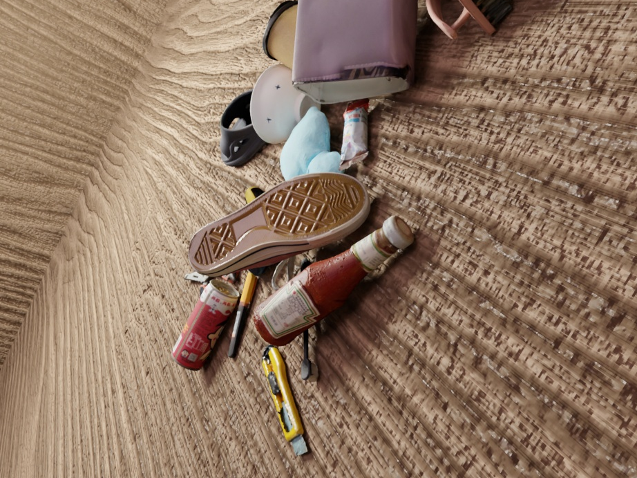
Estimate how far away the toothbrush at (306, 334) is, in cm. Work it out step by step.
Edges: (305, 258), (306, 380)
True size across the view: about 14.4 cm
Size in the image = sqrt((306 - 305)^2 + (380 - 258)^2) = 122 px
Focal length: about 630 px
Distance from the camera = focal length * true size / size in the image = 630 * 14.4 / 122 = 74.4 cm
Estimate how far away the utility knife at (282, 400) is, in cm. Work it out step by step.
Edges: (268, 346), (300, 455)
True size across the view: about 13.1 cm
Size in the image = sqrt((300 - 268)^2 + (455 - 346)^2) = 114 px
Distance from the camera = focal length * true size / size in the image = 630 * 13.1 / 114 = 72.4 cm
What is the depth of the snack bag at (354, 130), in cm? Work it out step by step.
Edges: (356, 101), (354, 163)
True size across the view: about 7.9 cm
Size in the image = sqrt((356 - 354)^2 + (163 - 101)^2) = 62 px
Distance from the camera = focal length * true size / size in the image = 630 * 7.9 / 62 = 80.3 cm
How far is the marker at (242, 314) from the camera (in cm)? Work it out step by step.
Edges: (252, 273), (231, 358)
True size across the view: about 12.5 cm
Size in the image = sqrt((252 - 231)^2 + (358 - 273)^2) = 88 px
Distance from the camera = focal length * true size / size in the image = 630 * 12.5 / 88 = 89.5 cm
